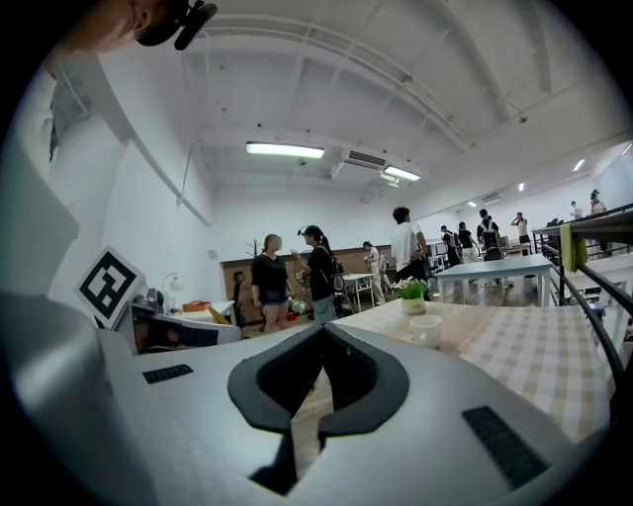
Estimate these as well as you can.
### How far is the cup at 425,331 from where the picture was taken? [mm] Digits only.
347

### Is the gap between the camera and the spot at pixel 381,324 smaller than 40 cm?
no

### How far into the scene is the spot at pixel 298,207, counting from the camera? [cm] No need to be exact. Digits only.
336

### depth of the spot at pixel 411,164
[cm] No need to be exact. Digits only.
316

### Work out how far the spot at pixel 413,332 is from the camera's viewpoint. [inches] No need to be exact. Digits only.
15

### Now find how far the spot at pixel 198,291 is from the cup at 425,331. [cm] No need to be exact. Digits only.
258

